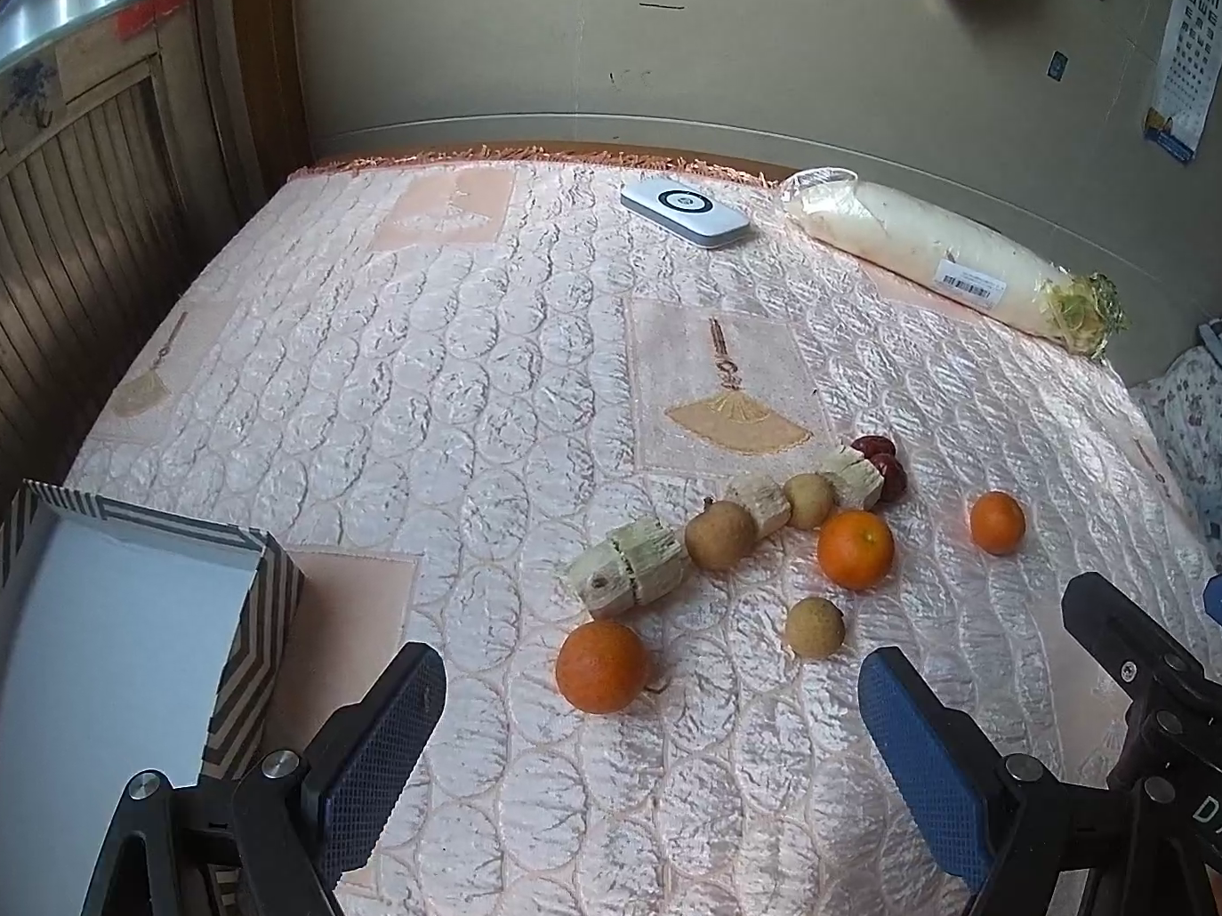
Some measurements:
Q: Put a dot at the midpoint of the small orange @ [602, 666] and the dark red fruit @ [893, 478]: is the small orange @ [602, 666] to the dot's right or left?
A: left
Q: Seen from the camera, does reaching the dark red fruit @ [893, 478] from its left put the hand between the small orange @ [602, 666] and the dark red fruit @ [893, 478]?
A: yes
